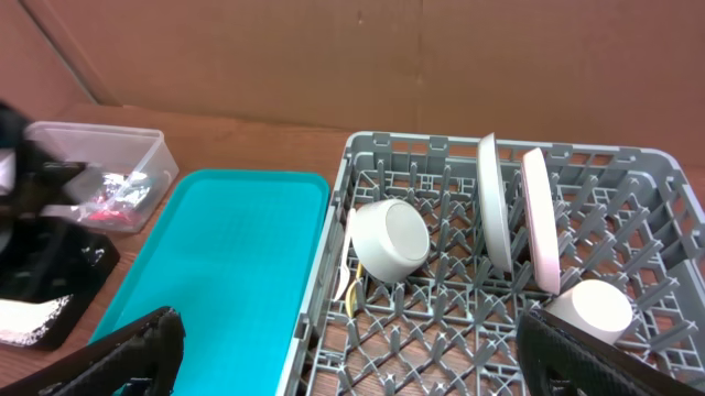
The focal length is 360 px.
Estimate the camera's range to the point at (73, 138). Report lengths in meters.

0.701

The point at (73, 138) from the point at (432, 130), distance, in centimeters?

71.1

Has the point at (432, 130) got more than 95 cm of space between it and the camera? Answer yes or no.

no

